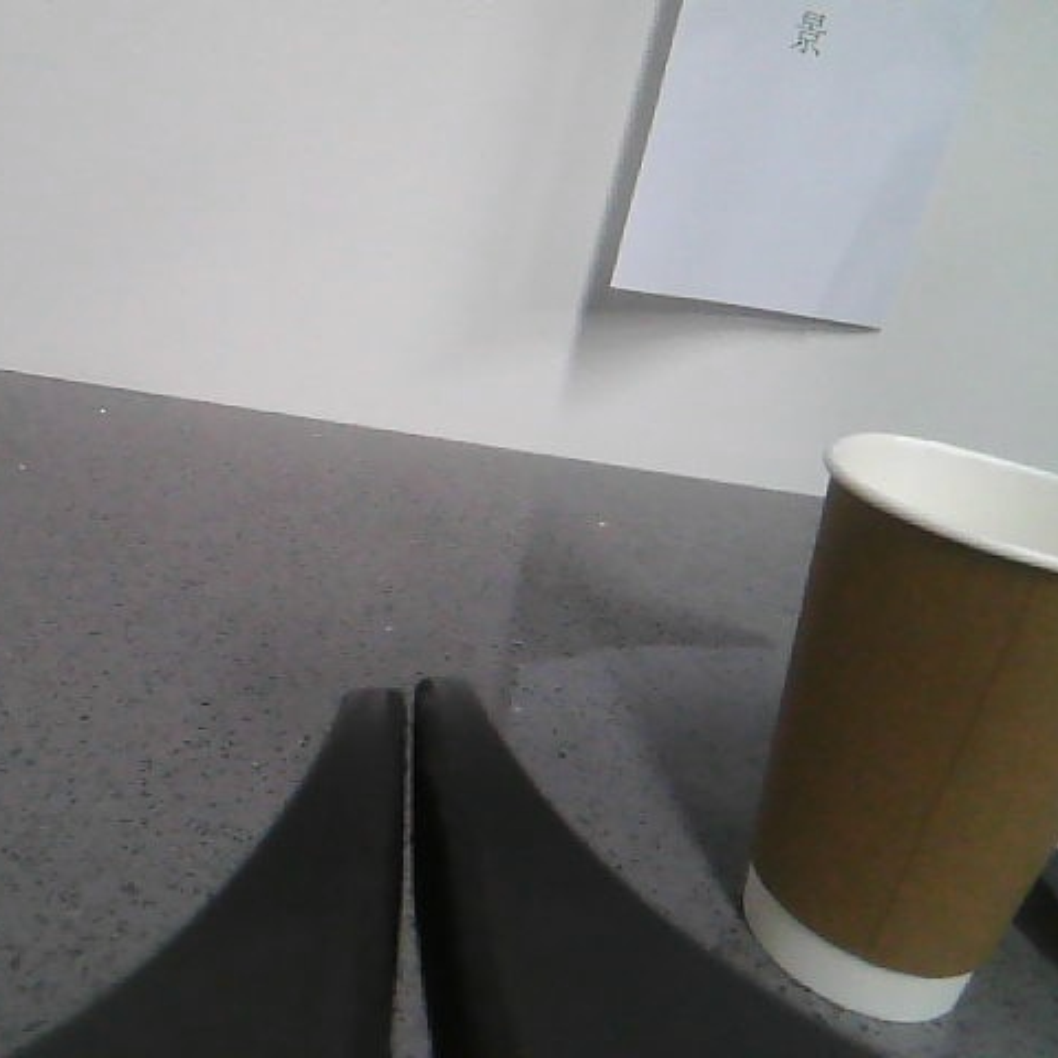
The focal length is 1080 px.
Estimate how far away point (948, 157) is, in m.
0.64
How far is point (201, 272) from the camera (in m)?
0.65
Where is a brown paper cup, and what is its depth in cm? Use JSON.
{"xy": [959, 704], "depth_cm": 23.2}
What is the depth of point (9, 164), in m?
0.62
